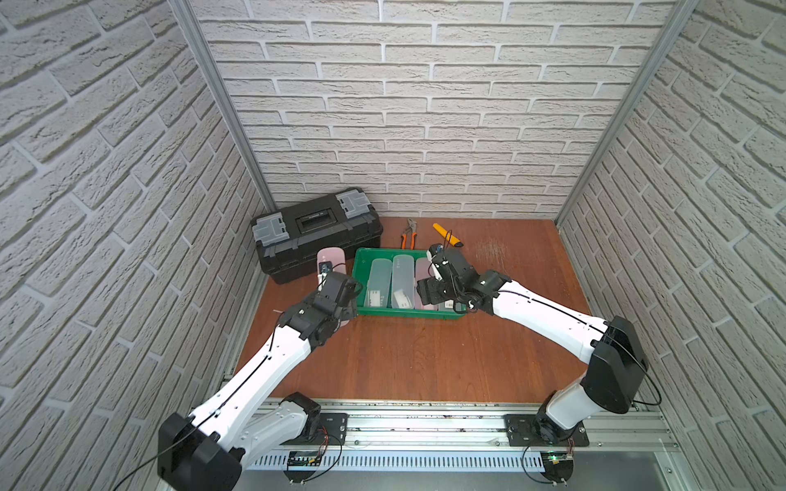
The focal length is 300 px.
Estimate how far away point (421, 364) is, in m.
0.867
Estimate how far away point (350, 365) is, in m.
0.862
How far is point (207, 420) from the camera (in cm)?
40.4
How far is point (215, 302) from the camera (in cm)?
87.3
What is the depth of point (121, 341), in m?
0.579
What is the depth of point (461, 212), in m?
1.249
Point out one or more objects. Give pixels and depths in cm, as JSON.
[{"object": "green plastic storage tray", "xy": [362, 257], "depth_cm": 106.9}, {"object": "clear frosted pencil case", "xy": [376, 295], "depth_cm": 98.5}, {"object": "grey frosted rectangular pencil case", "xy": [449, 304], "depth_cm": 92.7}, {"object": "pink frosted pencil case", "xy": [337, 256], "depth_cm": 83.0}, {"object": "black plastic toolbox", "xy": [289, 241], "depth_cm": 92.8}, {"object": "yellow utility knife", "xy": [453, 240], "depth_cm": 115.4}]
